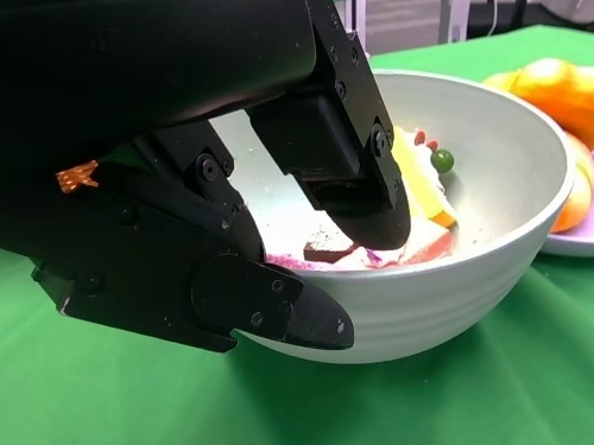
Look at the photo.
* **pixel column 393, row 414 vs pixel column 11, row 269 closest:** pixel column 393, row 414
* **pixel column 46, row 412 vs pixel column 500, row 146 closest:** pixel column 46, row 412
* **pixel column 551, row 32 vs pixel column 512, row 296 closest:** pixel column 512, row 296
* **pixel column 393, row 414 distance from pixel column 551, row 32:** 74.8 cm
